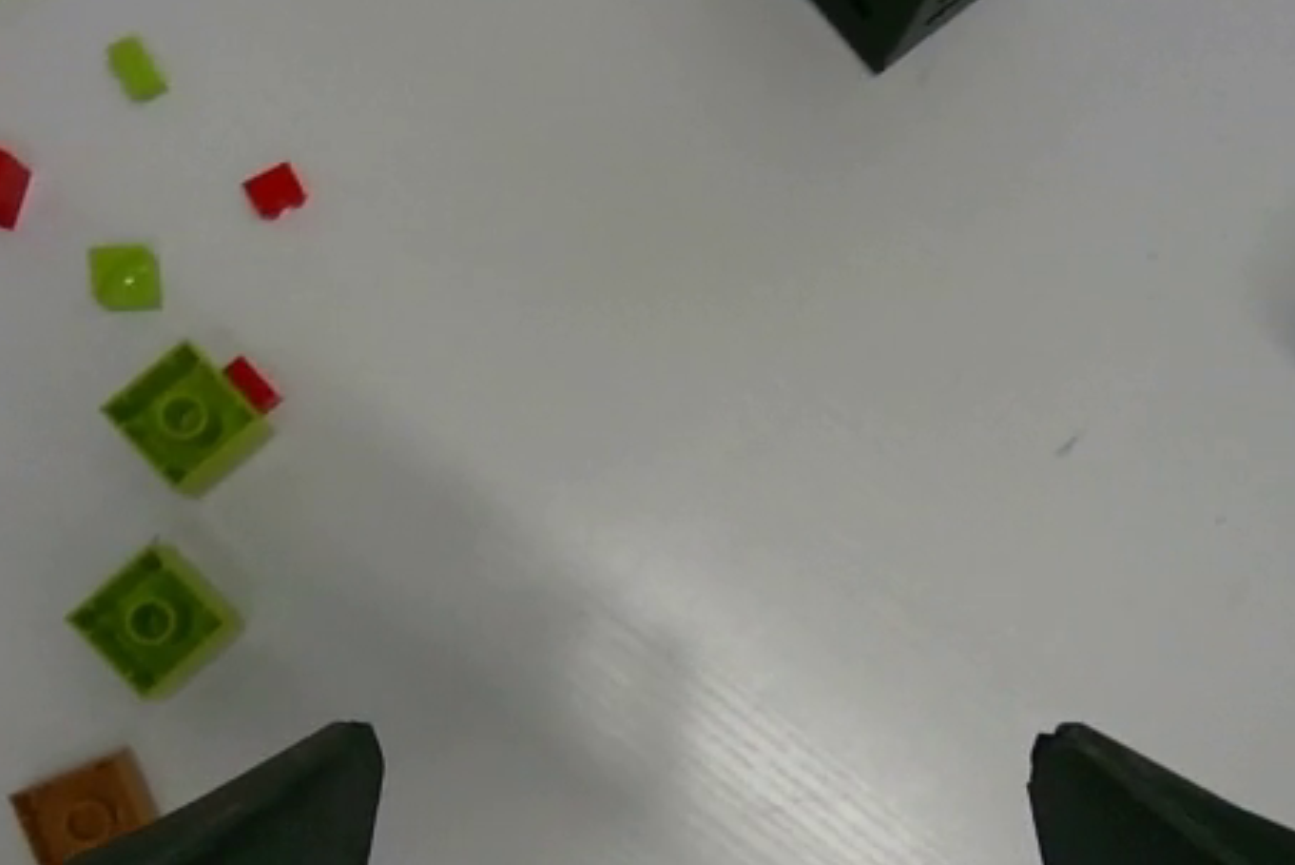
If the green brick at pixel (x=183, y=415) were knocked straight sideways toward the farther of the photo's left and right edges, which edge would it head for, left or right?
right

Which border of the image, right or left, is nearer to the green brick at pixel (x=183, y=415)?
left

